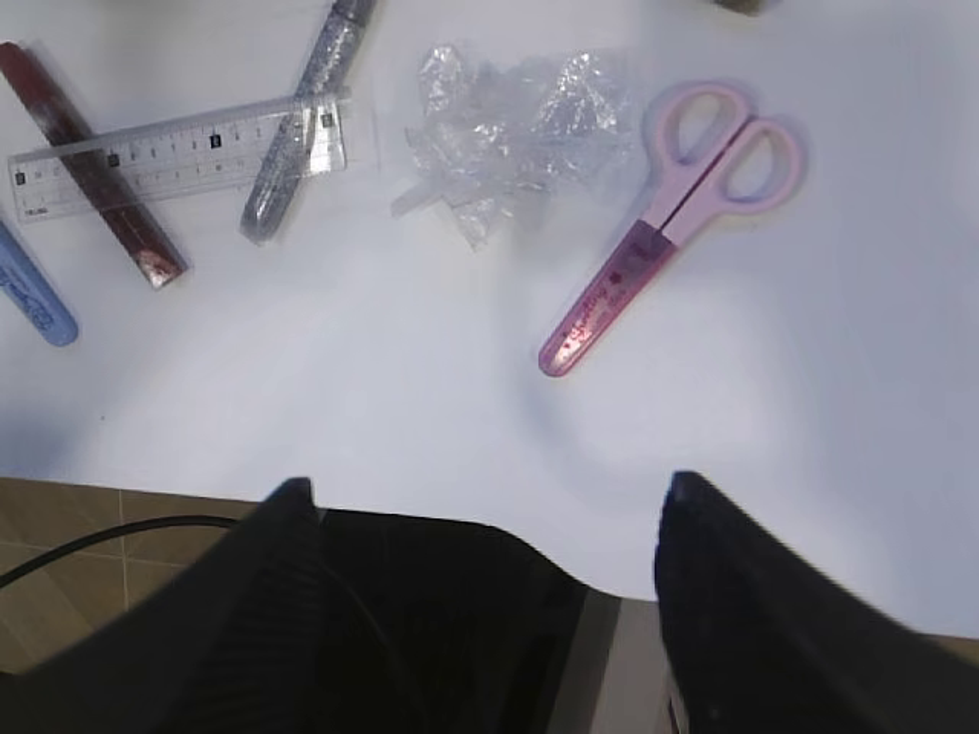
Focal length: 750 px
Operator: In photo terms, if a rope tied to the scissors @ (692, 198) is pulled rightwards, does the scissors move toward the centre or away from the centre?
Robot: Away from the centre
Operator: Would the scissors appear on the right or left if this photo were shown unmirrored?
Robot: Right
